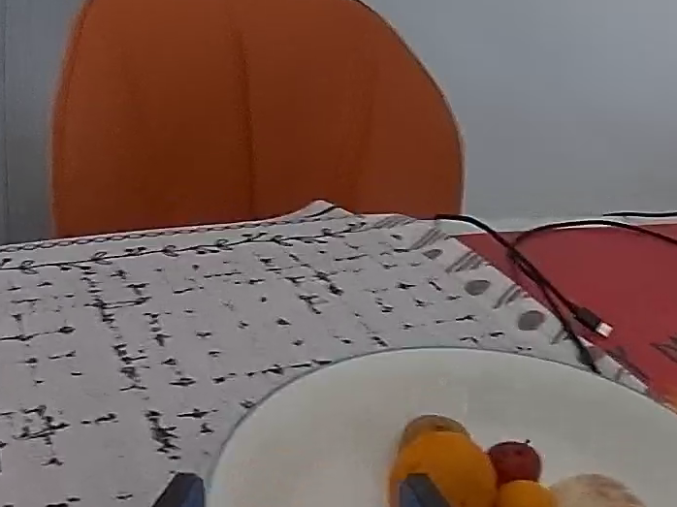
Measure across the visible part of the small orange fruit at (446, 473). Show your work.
Real size ≈ 3.6 cm
Endpoints: (392, 466), (496, 480)
Size in the image = √((496 − 392)² + (480 − 466)²) = 105 px
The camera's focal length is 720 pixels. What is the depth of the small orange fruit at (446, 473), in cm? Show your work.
Distance = focal length × real size ÷ size in the image = 720 × 3.6 ÷ 105 = 24.7 cm
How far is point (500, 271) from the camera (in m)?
0.460
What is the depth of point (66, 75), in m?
0.599
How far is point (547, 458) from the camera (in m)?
0.279
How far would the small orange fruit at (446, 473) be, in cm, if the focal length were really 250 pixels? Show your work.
Distance = focal length × real size ÷ size in the image = 250 × 3.6 ÷ 105 = 8.6 cm
